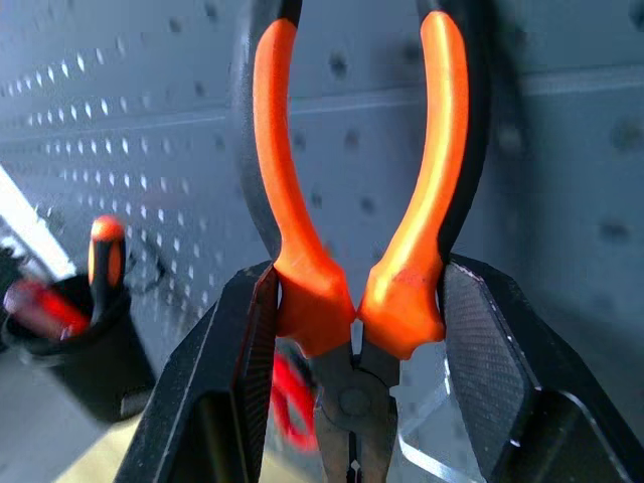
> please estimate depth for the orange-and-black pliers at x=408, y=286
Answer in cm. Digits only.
8.6
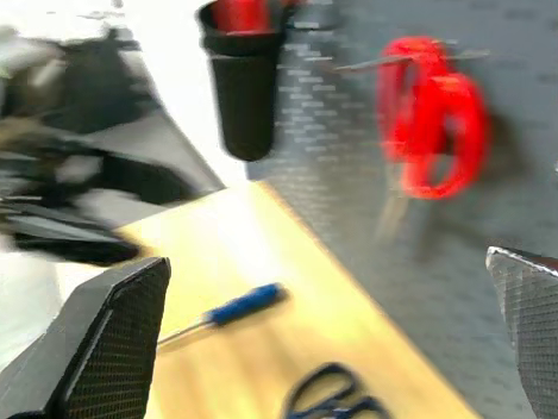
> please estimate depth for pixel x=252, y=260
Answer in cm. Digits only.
56.5
